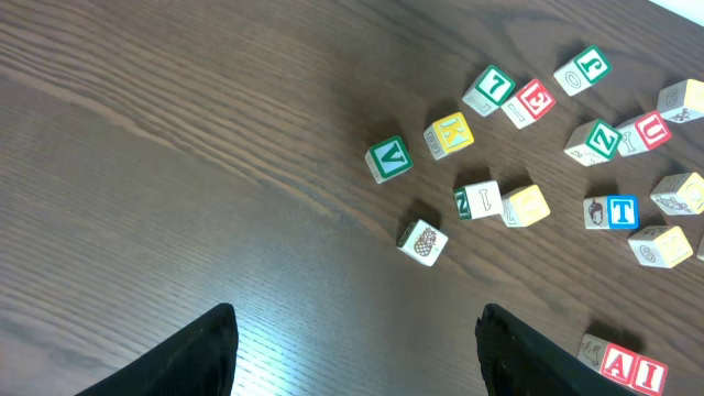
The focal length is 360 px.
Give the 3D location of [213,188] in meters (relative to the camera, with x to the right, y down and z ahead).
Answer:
(-0.127, -0.009, 0.321)

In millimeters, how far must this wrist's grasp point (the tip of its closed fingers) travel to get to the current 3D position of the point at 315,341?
243

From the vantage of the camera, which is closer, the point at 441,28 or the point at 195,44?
the point at 195,44

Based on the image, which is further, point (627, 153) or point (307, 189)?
point (627, 153)

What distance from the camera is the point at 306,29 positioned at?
344mm

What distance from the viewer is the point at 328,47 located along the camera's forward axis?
0.344 m

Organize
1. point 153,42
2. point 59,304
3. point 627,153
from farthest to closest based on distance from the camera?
point 627,153 → point 153,42 → point 59,304

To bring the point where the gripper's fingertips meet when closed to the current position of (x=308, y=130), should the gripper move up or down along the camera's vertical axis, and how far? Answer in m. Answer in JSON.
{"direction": "up", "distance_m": 0.097}

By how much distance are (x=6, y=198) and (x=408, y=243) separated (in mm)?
347

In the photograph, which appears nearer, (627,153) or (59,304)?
(59,304)

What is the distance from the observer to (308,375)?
31.4cm

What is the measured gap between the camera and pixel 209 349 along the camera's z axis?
0.258ft

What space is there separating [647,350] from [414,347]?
0.766ft

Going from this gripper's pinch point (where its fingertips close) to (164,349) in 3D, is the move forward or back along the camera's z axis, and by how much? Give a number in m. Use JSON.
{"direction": "back", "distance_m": 0.027}

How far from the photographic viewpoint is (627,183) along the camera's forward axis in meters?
0.361

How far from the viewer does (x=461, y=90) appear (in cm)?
35.3

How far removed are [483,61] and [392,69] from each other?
95mm

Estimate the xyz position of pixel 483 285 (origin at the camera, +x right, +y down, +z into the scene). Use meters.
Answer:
(0.121, 0.082, 0.337)

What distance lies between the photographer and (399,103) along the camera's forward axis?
34.6 centimetres

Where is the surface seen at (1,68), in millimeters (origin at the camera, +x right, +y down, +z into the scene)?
(-313, -115, 314)

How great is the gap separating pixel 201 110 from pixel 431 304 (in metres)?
0.277

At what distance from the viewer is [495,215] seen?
34.4 cm

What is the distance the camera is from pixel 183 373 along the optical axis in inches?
2.68

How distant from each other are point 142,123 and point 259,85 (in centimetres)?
11.0

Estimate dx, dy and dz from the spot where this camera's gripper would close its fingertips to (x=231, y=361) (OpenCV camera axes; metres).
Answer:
(-0.031, 0.009, -0.003)

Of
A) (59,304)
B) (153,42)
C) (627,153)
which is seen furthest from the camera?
(627,153)

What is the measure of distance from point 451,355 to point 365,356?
8.0cm
